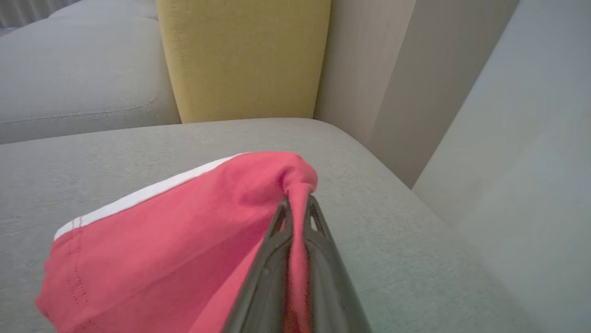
Query: For this photo, is the spot at (99, 44) or the spot at (370, 223) closer to the camera?
Result: the spot at (370, 223)
Query: In this picture, how far from the camera is the spot at (396, 32)?
Result: ~13.1 inches
Query: Seen from the camera, which is farther off, the spot at (535, 14) or the spot at (44, 218)?
Result: the spot at (535, 14)
Query: Which is further off, the spot at (523, 135) or the spot at (95, 206)?
Result: the spot at (523, 135)
Query: Tell me how far it is between the spot at (99, 44) and the spot at (535, 14).
Result: ~39.2 inches
